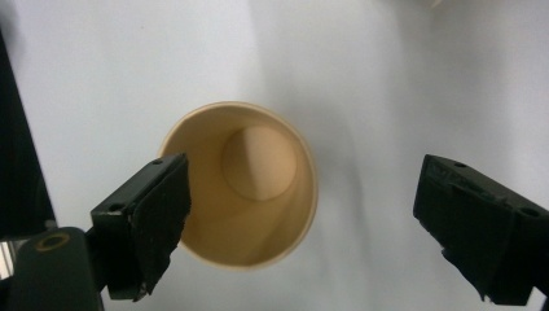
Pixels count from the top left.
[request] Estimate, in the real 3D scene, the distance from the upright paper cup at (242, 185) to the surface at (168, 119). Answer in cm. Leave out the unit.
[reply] 7.2
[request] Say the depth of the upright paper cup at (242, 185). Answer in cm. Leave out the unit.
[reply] 20.1
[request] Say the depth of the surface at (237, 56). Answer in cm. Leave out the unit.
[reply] 19.4
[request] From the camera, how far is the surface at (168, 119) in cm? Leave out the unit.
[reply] 20.5
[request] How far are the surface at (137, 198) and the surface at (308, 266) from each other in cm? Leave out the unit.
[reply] 17.0
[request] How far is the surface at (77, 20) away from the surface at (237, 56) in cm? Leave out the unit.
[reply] 12.2
